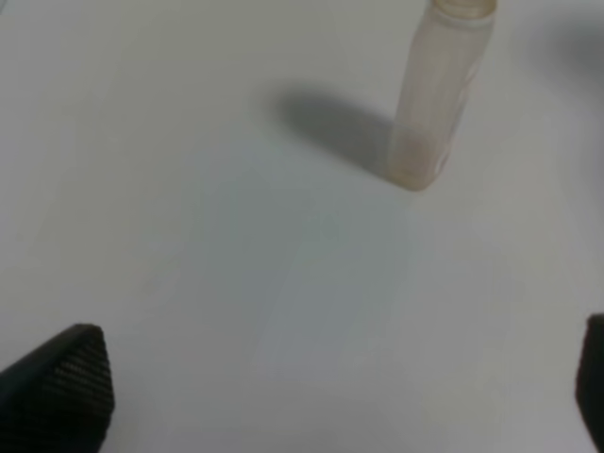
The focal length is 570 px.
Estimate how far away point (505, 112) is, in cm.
53.8
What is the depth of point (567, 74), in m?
0.581
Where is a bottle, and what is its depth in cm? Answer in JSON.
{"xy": [454, 32], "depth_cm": 34.6}
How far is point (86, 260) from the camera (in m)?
0.408
